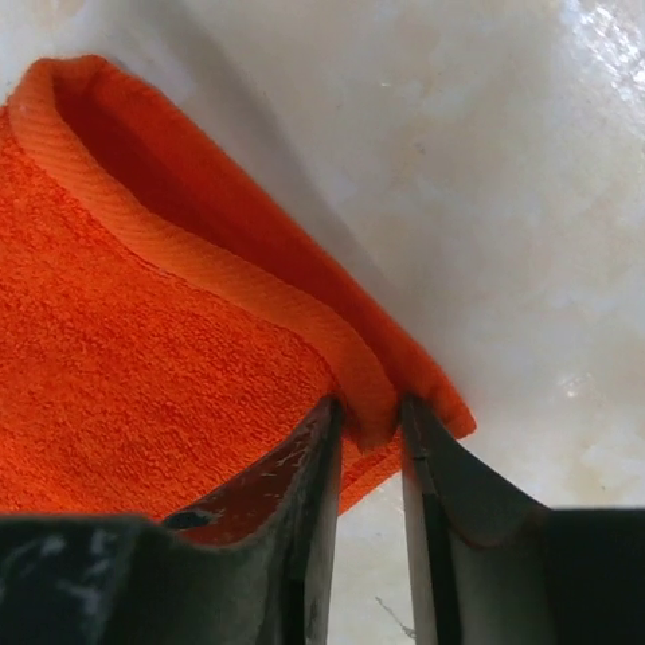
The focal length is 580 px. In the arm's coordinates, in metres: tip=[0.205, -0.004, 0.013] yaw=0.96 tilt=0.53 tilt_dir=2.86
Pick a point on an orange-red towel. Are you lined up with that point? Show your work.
Orange-red towel: at (122, 323)
Where the gripper would land: (374, 406)
Offset right in the picture ≈ -0.065 m
Offset up in the picture ≈ 0.019 m
Picture right, in the arm's axes = (cos(yaw), sin(yaw)) = (cos(0.96), sin(0.96)) = (0.574, 0.819)
Picture up, in the arm's axes = (-sin(yaw), cos(yaw)) = (-0.819, 0.574)
Move = offset right × picture right + offset up × picture up = -0.065 × (0.574, 0.819) + 0.019 × (-0.819, 0.574) = (-0.053, -0.042) m
Target = tip + move = (0.205, -0.004) + (-0.053, -0.042) = (0.152, -0.046) m
Length of the move = √((-0.053)² + (-0.042)²) = 0.068 m
Lined up (within 0.02 m)? 0.068 ≥ 0.02, so no
